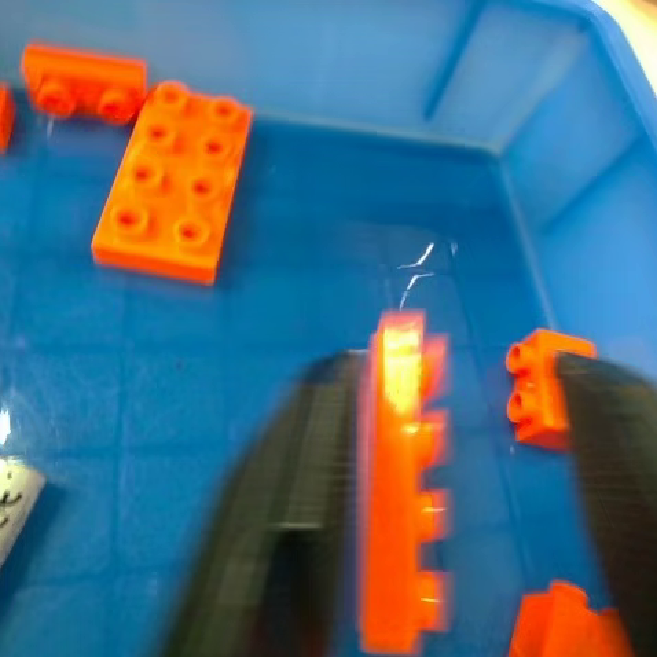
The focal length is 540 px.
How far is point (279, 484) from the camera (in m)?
0.07
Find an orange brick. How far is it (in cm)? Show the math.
Position in the image: (164, 220)
Opposite edges: (120, 169), (233, 194)
Size in pixels = √((233 - 120)² + (194 - 169)²) = 116 px
Actual size ≈ 3.4 cm
Depth = focal length × actual size / size in pixels = 540 × 3.4 / 116 = 15.8 cm
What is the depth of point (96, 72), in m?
0.17
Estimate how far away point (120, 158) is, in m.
0.18
